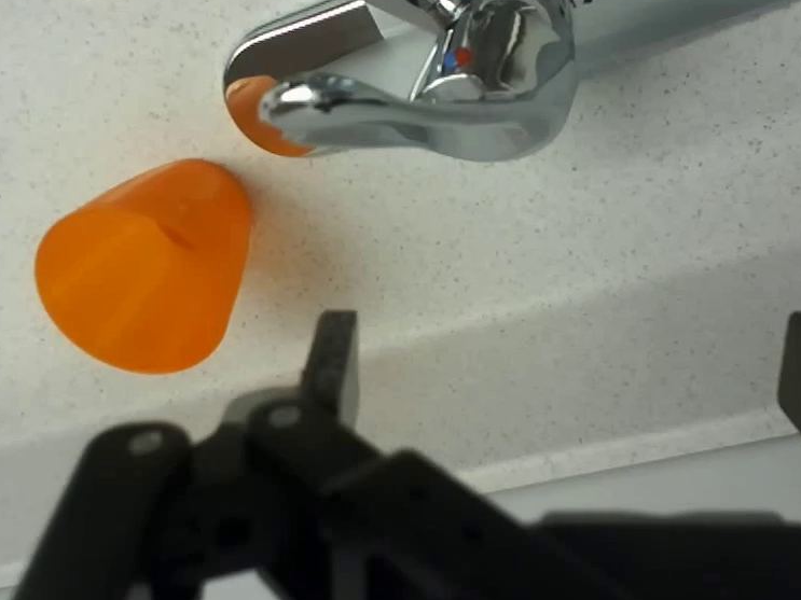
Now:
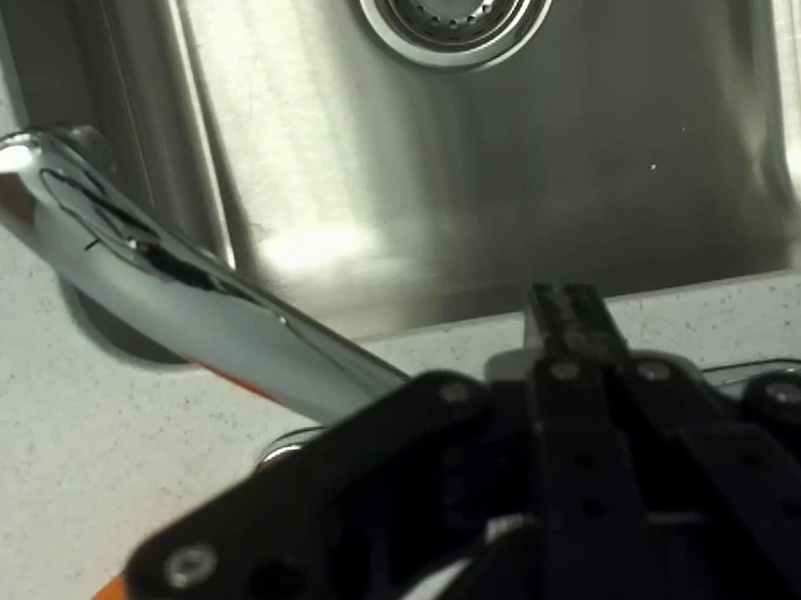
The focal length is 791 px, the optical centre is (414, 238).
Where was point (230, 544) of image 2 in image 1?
on the gripper
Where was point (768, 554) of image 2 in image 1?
on the gripper
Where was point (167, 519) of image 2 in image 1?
[164, 144]
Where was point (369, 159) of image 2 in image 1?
out of view
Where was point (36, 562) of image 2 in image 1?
[65, 205]
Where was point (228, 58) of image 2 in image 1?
out of view
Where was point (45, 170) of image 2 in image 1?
out of view
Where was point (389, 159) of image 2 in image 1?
out of view
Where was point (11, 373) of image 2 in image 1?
out of view
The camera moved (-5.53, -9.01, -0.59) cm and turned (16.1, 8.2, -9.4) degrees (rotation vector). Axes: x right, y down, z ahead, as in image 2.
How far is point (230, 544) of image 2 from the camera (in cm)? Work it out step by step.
Same point in image 1: it moves with the camera, so can't triangulate
Depth ≈ 8.9 cm
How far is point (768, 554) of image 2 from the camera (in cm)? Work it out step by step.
Same point in image 1: it moves with the camera, so can't triangulate
Depth ≈ 8.2 cm
